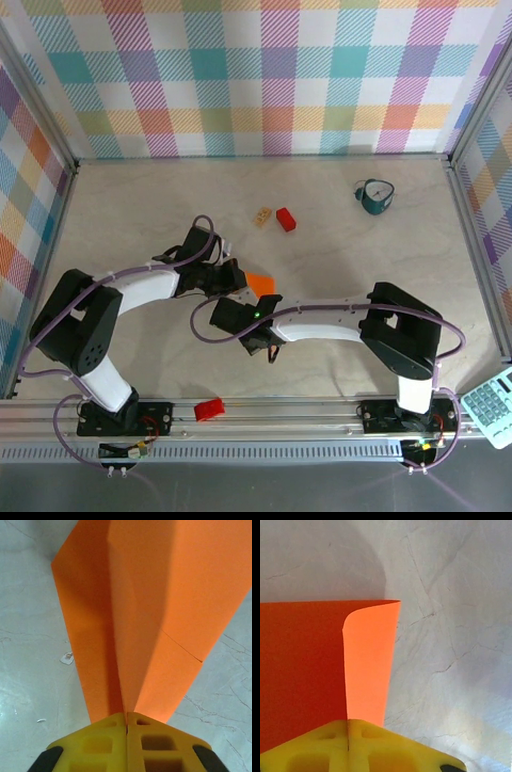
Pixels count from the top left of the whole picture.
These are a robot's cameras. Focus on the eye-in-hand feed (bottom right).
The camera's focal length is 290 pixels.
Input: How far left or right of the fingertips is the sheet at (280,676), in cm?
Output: Maybe 2.7cm left.
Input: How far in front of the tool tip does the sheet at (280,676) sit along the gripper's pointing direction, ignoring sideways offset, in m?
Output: The sheet at (280,676) is 0.027m ahead.
